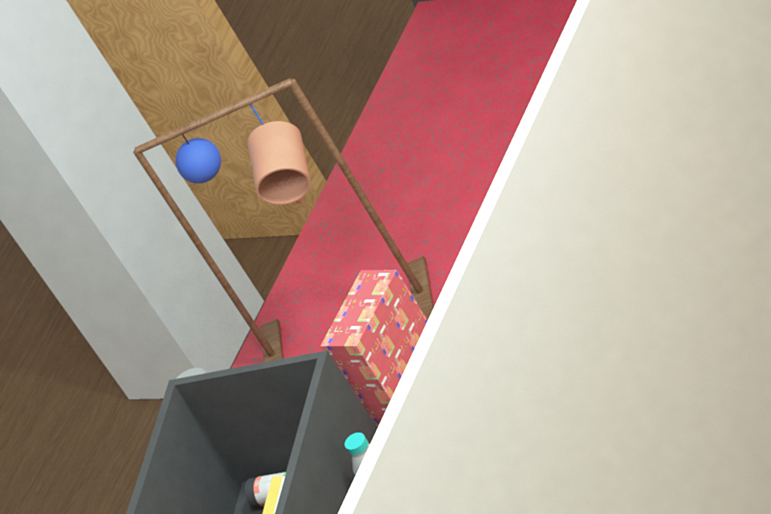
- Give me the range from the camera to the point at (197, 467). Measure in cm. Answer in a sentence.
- The distance between the lens and the point at (197, 467) is 439 cm.
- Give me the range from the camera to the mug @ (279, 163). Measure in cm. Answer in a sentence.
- The distance between the lens and the mug @ (279, 163) is 436 cm.
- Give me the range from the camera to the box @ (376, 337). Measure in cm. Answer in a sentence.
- The distance between the lens and the box @ (376, 337) is 433 cm.
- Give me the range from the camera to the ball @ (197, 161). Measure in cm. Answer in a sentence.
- The distance between the lens and the ball @ (197, 161) is 441 cm.
